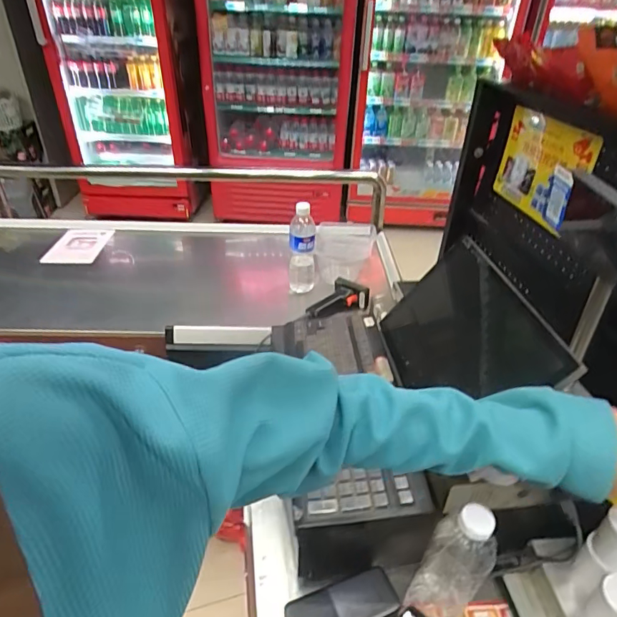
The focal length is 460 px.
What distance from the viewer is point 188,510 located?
0.839ft

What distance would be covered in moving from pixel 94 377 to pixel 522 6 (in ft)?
8.662

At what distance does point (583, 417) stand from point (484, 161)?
2.889ft

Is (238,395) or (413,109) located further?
(413,109)

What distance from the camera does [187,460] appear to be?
9.46 inches

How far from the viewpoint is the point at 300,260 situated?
1143mm

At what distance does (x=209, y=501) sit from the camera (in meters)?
0.259

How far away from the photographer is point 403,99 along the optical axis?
8.569ft

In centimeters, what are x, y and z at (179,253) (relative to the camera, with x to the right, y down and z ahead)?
(-66.6, -28.6, 236.6)

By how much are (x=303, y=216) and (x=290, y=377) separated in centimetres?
80.1

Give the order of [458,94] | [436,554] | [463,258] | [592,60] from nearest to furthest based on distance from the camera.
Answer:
[436,554] → [463,258] → [592,60] → [458,94]

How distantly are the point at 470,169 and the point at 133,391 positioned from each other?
110.9 cm

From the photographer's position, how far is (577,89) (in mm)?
896

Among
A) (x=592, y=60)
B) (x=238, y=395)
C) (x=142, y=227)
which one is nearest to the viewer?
(x=238, y=395)

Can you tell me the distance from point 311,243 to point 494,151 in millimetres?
490

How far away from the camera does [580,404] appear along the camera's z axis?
1.313 ft

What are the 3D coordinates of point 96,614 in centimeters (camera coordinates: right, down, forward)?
(-10.5, 15.2, 22.9)

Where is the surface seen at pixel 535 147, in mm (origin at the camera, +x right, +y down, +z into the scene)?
(474, -337, 959)

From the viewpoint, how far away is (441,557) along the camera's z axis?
512mm

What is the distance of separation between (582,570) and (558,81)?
83.8 centimetres

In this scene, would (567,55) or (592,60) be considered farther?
(567,55)

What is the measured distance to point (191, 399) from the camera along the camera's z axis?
24.5cm

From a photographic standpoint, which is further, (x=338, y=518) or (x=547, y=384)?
(x=338, y=518)
